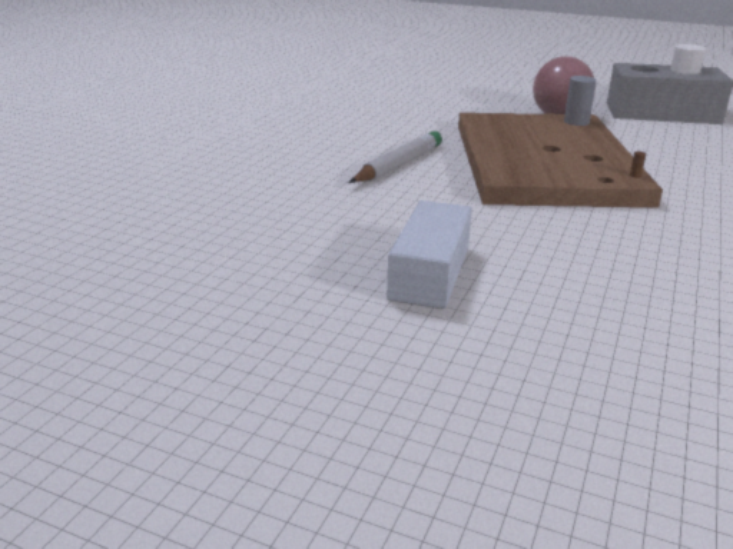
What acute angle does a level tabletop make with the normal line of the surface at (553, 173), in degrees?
90
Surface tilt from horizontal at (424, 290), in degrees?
90
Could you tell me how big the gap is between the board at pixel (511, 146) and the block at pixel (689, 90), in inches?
1.4
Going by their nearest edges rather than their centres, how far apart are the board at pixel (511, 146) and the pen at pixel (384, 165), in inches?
0.6
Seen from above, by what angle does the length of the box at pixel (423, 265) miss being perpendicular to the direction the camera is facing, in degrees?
74
